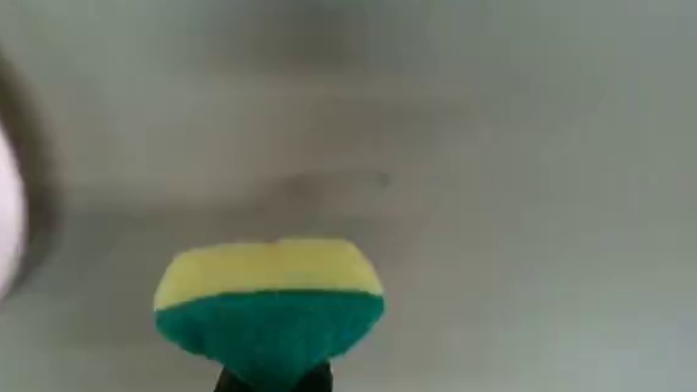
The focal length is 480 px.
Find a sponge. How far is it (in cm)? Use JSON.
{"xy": [274, 309], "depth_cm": 13.2}
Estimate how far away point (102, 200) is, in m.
0.237
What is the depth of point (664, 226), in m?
0.258
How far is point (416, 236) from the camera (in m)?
0.255
